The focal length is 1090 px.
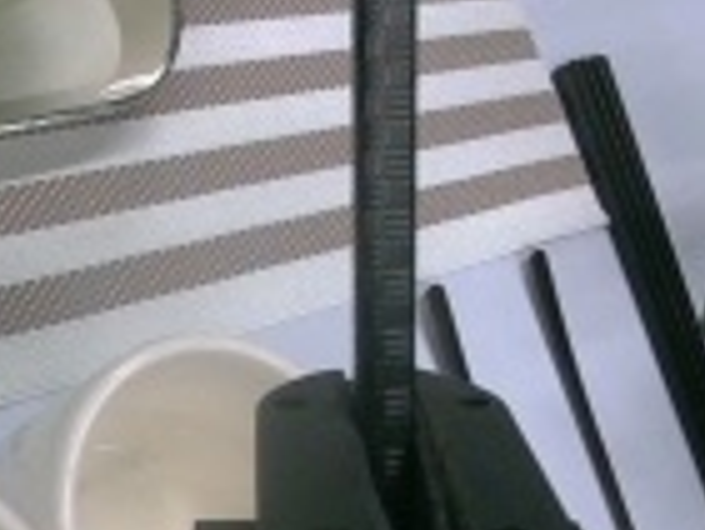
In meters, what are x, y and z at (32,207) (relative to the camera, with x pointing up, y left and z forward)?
(0.013, 0.075, 0.251)

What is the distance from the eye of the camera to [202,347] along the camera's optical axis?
18.7 cm

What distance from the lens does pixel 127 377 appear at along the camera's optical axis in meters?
0.177

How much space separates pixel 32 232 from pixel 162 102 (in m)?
0.054

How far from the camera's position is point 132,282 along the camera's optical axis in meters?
0.260

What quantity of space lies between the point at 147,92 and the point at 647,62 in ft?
0.690

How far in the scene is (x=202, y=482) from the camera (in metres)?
0.237

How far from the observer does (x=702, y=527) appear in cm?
35.6

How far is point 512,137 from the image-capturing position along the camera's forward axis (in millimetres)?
358

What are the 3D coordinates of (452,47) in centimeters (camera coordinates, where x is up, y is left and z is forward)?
(6.7, -3.0, 35.4)

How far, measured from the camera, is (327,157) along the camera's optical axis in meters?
0.309

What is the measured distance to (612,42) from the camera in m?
0.405

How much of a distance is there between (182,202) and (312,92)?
0.192ft

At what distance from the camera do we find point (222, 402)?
20.5cm

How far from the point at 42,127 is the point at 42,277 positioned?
0.111 feet

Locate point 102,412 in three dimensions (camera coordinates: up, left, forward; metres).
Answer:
(-0.024, 0.041, 0.173)
